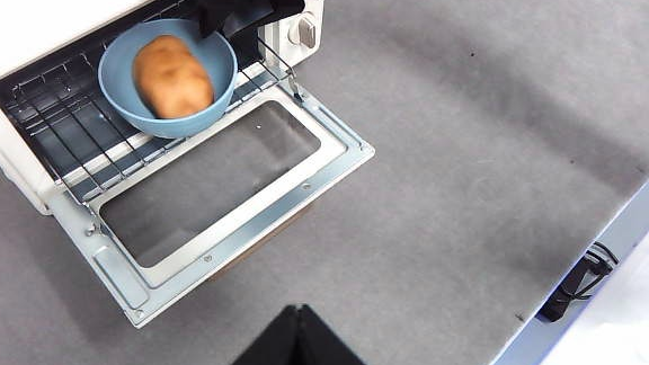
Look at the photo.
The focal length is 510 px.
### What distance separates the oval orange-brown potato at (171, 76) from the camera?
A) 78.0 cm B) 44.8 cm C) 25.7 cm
B

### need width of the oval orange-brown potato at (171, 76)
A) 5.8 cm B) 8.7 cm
A

